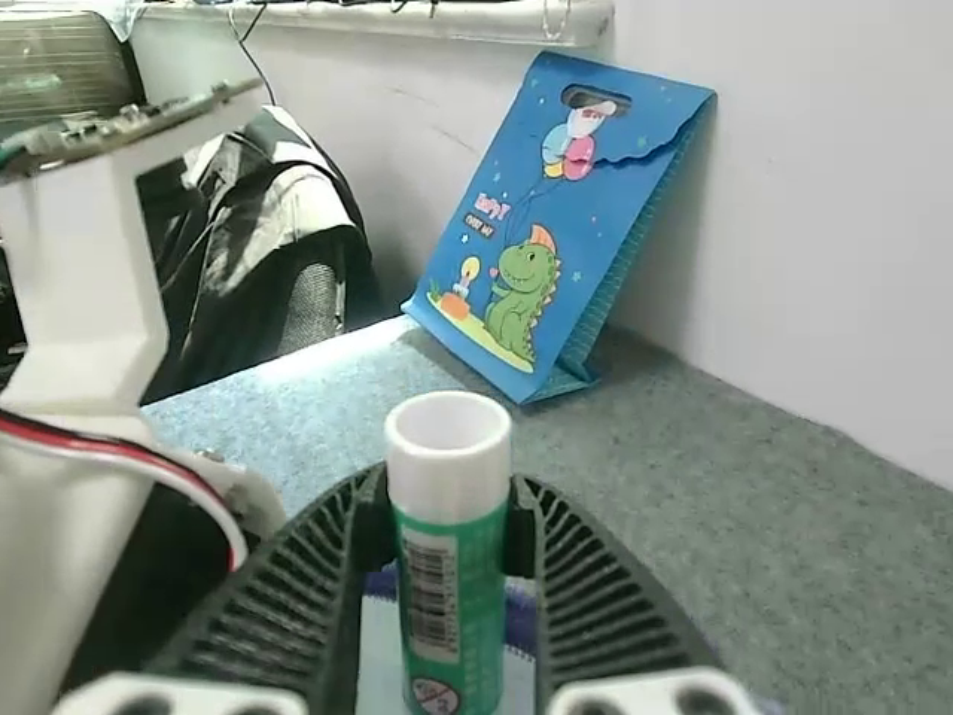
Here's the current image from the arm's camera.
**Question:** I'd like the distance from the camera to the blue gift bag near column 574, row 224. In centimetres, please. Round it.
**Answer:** About 50cm.

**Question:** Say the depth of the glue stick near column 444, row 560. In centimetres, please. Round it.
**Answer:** 12cm or so.

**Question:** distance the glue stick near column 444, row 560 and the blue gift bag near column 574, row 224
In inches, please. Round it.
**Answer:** It's about 16in.

